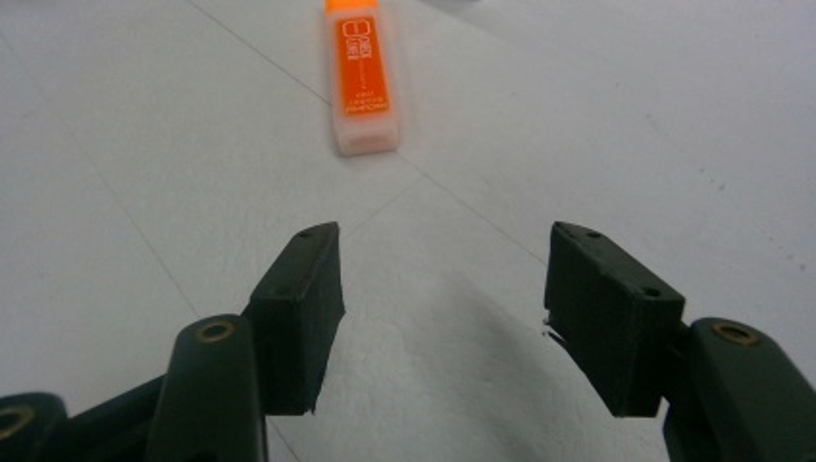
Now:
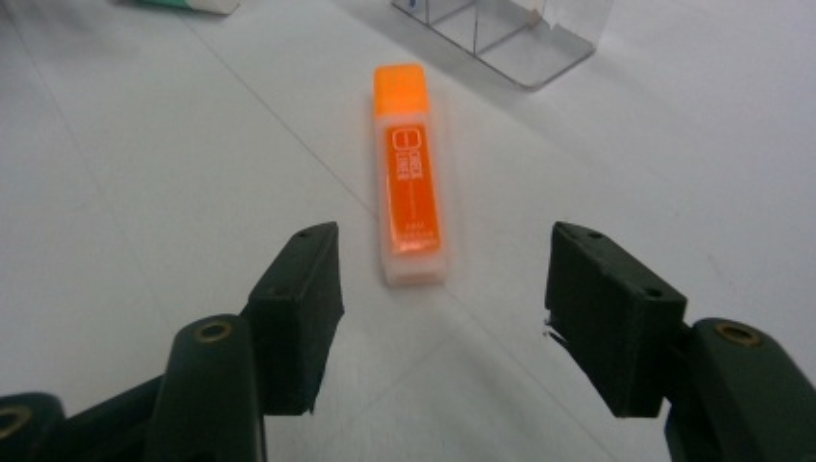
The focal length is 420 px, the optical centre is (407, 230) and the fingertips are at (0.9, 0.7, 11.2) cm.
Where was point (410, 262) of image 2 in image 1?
[361, 124]
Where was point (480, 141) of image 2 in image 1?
[430, 39]
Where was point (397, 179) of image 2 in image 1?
[347, 59]
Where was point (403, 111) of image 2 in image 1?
[353, 7]
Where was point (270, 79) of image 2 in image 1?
[222, 2]
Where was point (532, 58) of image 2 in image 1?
out of view
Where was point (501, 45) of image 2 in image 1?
out of view
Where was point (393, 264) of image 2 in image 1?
[344, 128]
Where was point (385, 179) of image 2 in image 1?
[336, 62]
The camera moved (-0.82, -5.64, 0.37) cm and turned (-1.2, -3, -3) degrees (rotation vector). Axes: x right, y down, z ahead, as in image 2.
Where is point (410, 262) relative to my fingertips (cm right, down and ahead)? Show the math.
Match in image 1: (361, 124)
Lens distortion: small
With the camera's turn undone = (361, 124) rotated by (1.2, 3, 3) degrees = (389, 113)
Disparity in y = 113 − 262 = -149 px
Pixels from centre = 113 − 230 = -117 px
Depth = (focal length × move down − pixels from centre × move ahead) / disparity = (420 × (-5.64) − (-117) × 0.37) / (-149) = (-2368.8 − (-43.29)) / (-149) = -2325.51 / (-149) = 15.6 cm
Right of the camera = (x − centre x) × depth / focal length = (410 − 407) × 15.6 / 420 = 0.1 cm
Down from the camera = (y − centre y) × depth / focal length = (262 − 230) × 15.6 / 420 = 1.2 cm
Offset = (right, down, depth) − fingertips = (0.1, 1.2, 15.6) − (0.9, 0.7, 11.2) = (-0.8, 0.5, 4.4) cm
Between the fingers? no
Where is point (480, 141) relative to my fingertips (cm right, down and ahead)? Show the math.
Match in image 1: (430, 39)
Lens distortion: small
With the camera's turn undone = (430, 39) rotated by (1.2, 3, 3) degrees = (463, 29)
Disparity in y = 29 − 141 = -112 px
Pixels from centre = 29 − 230 = -201 px
Depth = (focal length × move down − pixels from centre × move ahead) / disparity = (420 × (-5.64) − (-201) × 0.37) / (-112) = (-2368.8 − (-74.37)) / (-112) = -2294.43 / (-112) = 20.5 cm
Right of the camera = (x − centre x) × depth / focal length = (480 − 407) × 20.5 / 420 = 3.6 cm
Down from the camera = (y − centre y) × depth / focal length = (141 − 230) × 20.5 / 420 = -4.3 cm
Offset = (right, down, depth) − fingertips = (3.6, -4.3, 20.5) − (0.9, 0.7, 11.2) = (2.7, -5.0, 9.3) cm
Between the fingers? no
